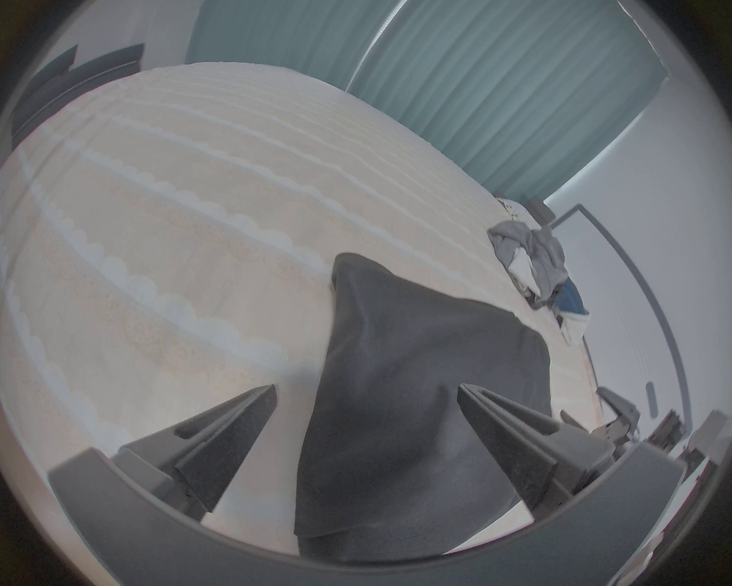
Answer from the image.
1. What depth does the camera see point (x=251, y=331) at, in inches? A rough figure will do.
About 4 inches.
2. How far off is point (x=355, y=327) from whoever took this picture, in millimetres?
About 116 millimetres.
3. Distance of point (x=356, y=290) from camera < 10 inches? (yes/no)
Yes.
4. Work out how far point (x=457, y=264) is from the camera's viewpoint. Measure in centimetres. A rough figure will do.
About 26 centimetres.
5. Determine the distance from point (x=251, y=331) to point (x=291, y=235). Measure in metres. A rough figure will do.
About 0.08 metres.
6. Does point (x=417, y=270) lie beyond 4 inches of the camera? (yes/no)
Yes.
